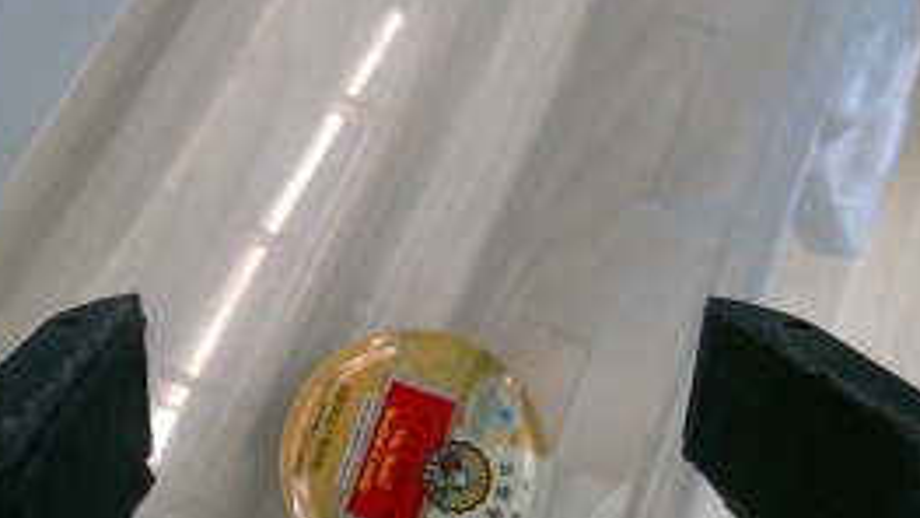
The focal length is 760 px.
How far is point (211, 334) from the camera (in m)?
0.235
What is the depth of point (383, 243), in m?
0.241
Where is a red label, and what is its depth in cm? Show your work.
Pixel: (414, 463)
Edge pixels: (369, 446), (425, 465)
Size in pixels = √((425 - 369)² + (465 - 446)²) = 59 px
Real size ≈ 1.5 cm
Depth = focal length · real size / size in pixels = 760 · 1.5 / 59 = 19.3 cm
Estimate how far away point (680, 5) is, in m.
0.262
